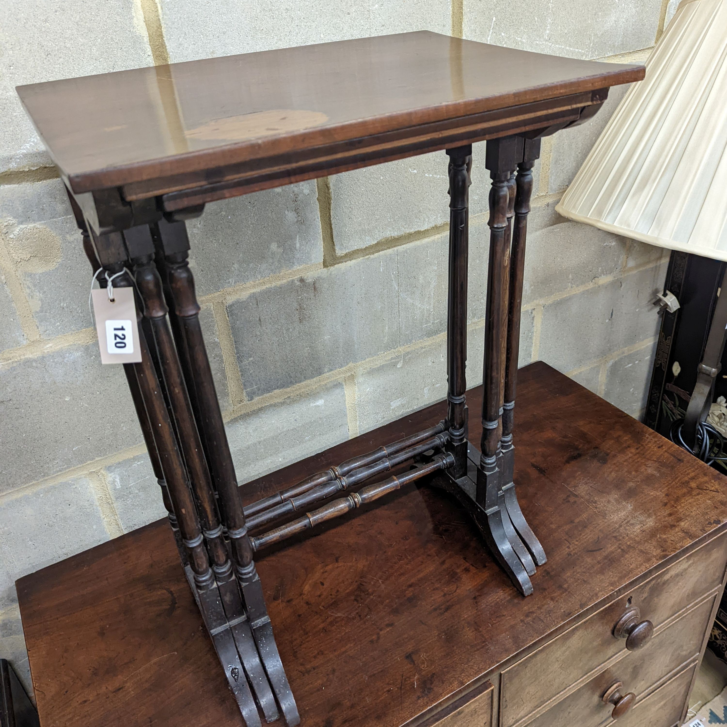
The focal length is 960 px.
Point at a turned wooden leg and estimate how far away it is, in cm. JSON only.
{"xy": [198, 475], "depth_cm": 92.7}
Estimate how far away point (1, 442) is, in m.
1.125
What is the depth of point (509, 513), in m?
1.152
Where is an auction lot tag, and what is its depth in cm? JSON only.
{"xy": [116, 326], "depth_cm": 83.5}
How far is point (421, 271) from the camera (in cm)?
133.0
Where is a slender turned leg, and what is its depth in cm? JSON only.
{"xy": [494, 358], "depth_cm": 105.4}
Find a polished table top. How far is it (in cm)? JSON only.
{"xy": [283, 101], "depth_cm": 86.3}
